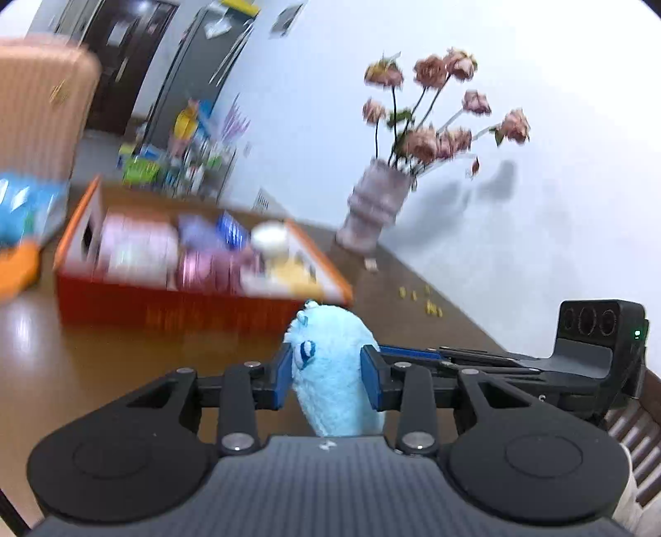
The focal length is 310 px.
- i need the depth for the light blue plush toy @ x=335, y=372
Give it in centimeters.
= 14.4
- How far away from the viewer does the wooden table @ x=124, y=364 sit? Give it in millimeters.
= 218
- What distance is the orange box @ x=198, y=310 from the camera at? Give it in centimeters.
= 26.8
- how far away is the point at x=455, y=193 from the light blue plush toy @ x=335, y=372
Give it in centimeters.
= 82.4
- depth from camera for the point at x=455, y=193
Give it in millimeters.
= 825
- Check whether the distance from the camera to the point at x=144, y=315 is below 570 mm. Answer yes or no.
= Yes
